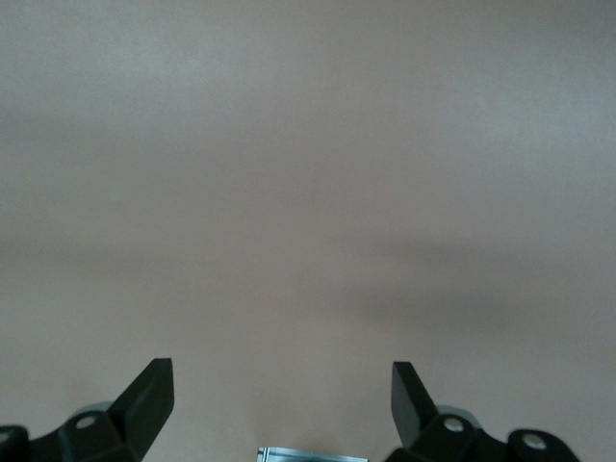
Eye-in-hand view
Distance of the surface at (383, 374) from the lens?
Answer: It's about 60cm away.
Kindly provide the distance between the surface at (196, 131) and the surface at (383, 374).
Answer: Looks like 46cm.
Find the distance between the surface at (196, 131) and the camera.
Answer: Maybe 50cm.
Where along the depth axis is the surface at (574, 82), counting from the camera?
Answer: 49cm, roughly.
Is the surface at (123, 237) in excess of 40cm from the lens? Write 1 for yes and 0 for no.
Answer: 1
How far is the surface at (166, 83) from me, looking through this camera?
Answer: About 49cm.
